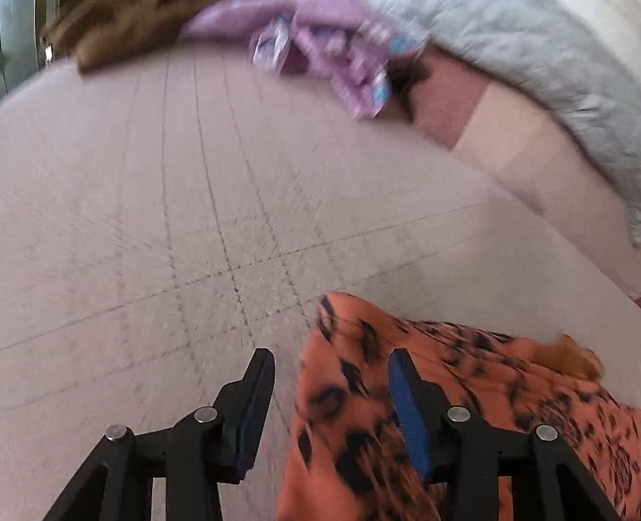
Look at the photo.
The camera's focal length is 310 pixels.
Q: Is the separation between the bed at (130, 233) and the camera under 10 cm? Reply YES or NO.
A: NO
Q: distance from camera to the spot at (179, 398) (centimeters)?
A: ~13.2 cm
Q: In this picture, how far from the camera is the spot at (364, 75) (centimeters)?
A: ~33.0 cm
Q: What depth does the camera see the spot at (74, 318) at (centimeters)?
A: ~13.1 cm
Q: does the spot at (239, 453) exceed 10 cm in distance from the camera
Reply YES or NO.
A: NO
